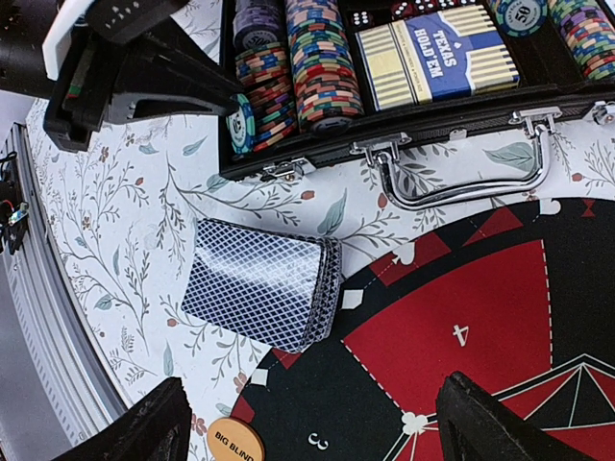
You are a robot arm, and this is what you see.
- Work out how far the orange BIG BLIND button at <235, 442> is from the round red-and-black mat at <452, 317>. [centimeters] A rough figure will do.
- 17 cm
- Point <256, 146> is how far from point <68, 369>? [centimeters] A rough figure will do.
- 34 cm
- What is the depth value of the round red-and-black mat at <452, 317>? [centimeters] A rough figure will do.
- 17 cm
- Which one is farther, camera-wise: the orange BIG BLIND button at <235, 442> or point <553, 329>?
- the orange BIG BLIND button at <235, 442>
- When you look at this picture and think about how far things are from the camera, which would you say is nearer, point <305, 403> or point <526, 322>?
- point <526, 322>
